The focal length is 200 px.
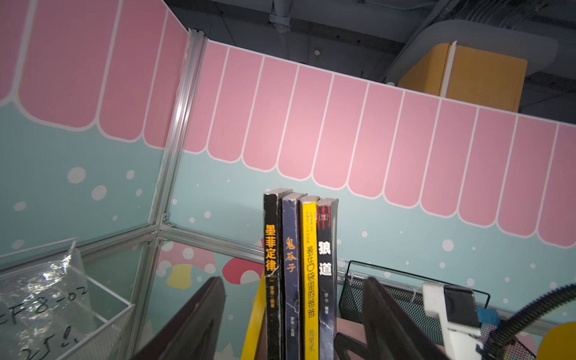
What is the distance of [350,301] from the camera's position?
1.702 feet

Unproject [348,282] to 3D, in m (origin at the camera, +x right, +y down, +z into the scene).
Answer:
(0.146, 0.263, 0.521)

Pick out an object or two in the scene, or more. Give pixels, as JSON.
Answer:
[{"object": "white wire basket", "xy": [93, 327]}]

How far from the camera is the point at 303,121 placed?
585 millimetres

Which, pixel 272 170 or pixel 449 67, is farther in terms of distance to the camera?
pixel 449 67

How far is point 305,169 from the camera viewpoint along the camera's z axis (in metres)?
0.58

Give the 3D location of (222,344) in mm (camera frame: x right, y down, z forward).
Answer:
(-199, 455, 575)

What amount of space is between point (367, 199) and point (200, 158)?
1.624ft

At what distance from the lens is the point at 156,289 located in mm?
580

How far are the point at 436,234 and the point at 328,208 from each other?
0.55m

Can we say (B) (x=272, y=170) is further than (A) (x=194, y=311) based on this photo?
Yes

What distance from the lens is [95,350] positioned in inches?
10.57

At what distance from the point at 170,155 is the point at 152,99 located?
14.2 centimetres

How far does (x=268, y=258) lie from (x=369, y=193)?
1.539 feet

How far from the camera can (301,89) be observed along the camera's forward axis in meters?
0.59

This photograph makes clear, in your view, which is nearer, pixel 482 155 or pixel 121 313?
pixel 121 313

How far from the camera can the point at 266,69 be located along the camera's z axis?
0.59 m

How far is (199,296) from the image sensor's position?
0.08 m
